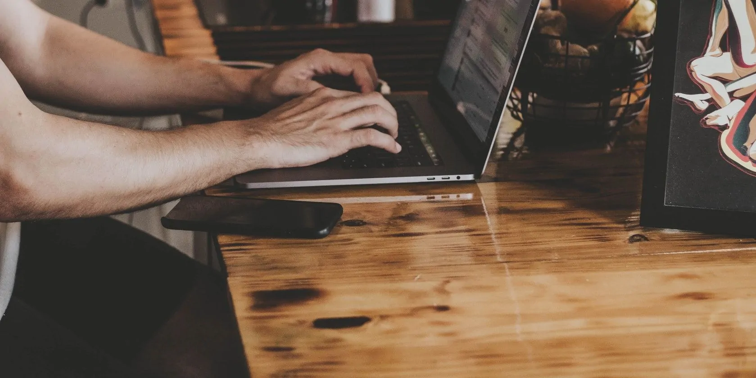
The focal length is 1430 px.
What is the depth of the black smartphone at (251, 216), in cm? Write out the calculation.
Edges: (168, 212), (338, 222)
Physical size parallel to the image plane ≈ 15.3 cm
Apparent size = √((338 − 168)² + (222 − 212)²) = 170 px
Distance from the camera = focal length × physical size ÷ apparent size = 1430 × 15.3 ÷ 170 = 128.7 cm
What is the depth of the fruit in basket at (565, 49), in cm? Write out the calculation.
Edges: (559, 10), (559, 68)
Physical size parallel to the image plane ≈ 5.8 cm
Apparent size = 68 − 10 = 58 px
Distance from the camera = focal length × physical size ÷ apparent size = 1430 × 5.8 ÷ 58 = 143.0 cm
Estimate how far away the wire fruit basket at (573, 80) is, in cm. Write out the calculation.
Edges: (516, 76), (650, 76)
Physical size parallel to the image plane ≈ 13.5 cm
Apparent size = 650 − 516 = 134 px
Distance from the camera = focal length × physical size ÷ apparent size = 1430 × 13.5 ÷ 134 = 144.1 cm
